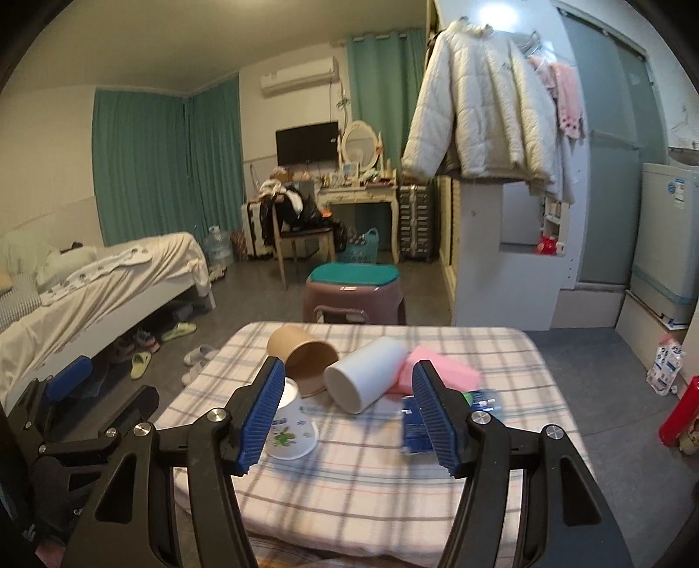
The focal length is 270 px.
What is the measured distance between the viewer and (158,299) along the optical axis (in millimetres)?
1313

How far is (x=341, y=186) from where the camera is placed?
7.844 ft

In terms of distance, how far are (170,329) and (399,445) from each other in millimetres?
1783

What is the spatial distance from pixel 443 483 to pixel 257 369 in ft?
1.079

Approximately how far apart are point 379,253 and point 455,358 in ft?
7.490

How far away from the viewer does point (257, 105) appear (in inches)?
99.14

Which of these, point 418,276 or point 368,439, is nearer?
point 368,439

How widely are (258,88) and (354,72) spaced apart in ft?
3.948

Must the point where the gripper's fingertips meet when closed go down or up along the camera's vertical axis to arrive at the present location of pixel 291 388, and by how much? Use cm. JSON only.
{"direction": "down", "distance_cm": 6.4}

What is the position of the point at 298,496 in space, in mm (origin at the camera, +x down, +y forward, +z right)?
(209, 217, -52)

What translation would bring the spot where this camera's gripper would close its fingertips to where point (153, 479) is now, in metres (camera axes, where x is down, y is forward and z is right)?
(0.013, -0.085, -0.053)

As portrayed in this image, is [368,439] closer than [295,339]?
Yes

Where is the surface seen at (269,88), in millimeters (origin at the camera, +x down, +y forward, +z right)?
(-2324, 2313, -908)

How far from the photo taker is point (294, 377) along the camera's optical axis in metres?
0.392

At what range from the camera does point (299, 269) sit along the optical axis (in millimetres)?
2475

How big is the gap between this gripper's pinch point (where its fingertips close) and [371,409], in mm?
236

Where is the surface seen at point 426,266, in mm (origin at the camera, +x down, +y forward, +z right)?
(-235, 2303, 677)

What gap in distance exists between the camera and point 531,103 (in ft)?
2.149

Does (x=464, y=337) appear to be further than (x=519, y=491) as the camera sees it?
Yes

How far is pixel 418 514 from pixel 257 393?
0.227 meters

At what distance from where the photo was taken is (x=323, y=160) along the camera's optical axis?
8.513 ft

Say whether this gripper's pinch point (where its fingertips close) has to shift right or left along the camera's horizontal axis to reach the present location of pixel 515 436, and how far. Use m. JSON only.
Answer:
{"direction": "right", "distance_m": 0.051}

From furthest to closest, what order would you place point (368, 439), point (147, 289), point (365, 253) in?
point (365, 253), point (147, 289), point (368, 439)

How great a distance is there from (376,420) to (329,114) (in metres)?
2.930

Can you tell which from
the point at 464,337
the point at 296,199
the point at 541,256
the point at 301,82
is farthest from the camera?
the point at 301,82

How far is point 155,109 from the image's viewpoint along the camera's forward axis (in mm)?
2201

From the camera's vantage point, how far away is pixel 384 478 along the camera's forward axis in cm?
23.3
